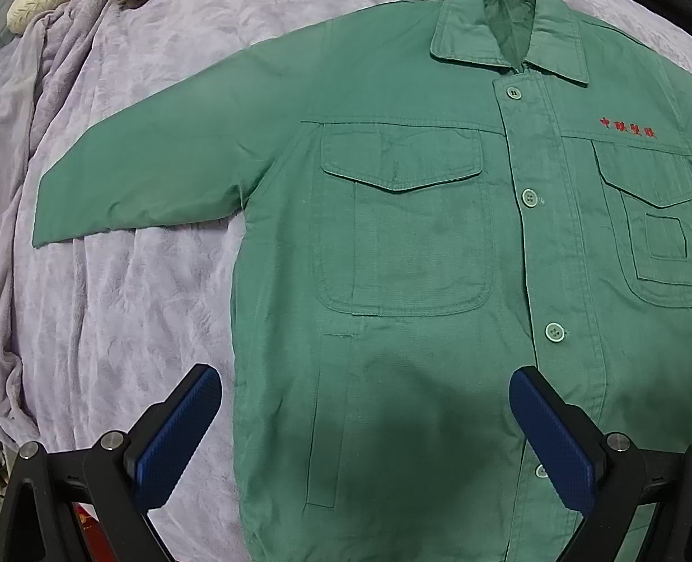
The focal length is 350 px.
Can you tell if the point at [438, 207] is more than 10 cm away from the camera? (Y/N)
Y

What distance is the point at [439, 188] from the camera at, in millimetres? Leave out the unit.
260

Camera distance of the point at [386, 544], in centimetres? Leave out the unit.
21.3

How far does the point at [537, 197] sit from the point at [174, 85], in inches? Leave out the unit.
17.1

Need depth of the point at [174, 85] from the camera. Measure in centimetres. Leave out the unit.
35.3

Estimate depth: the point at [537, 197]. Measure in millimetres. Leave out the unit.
246

